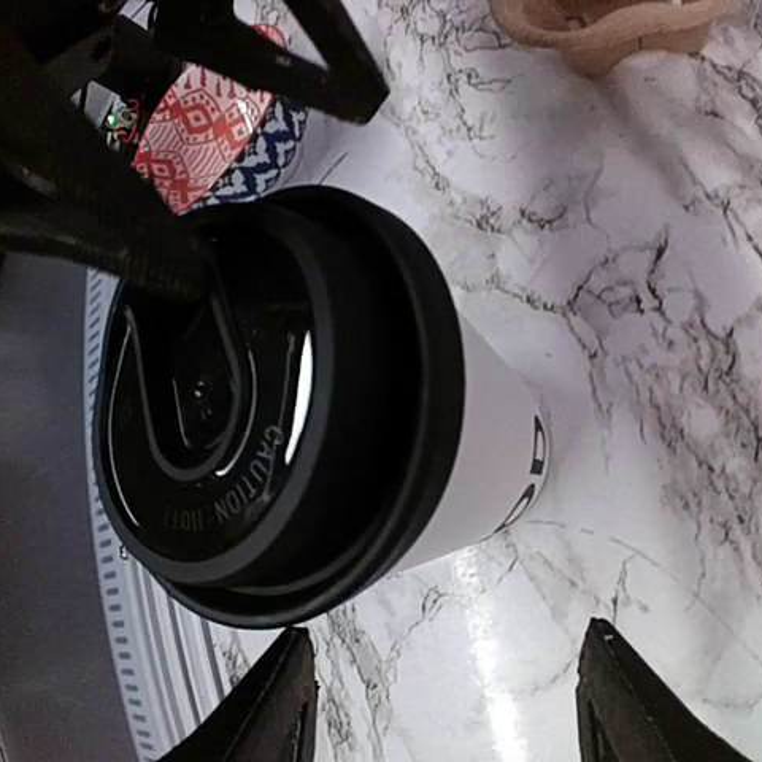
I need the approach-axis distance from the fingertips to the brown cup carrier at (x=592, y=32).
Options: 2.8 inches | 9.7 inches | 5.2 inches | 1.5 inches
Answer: 5.2 inches
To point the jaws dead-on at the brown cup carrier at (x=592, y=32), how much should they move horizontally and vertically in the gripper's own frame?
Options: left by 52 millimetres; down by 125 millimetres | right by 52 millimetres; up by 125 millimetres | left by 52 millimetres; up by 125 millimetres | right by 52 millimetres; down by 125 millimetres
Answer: right by 52 millimetres; up by 125 millimetres
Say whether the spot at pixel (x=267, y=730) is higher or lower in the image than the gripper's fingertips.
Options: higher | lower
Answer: lower
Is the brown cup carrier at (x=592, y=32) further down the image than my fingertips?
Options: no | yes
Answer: no
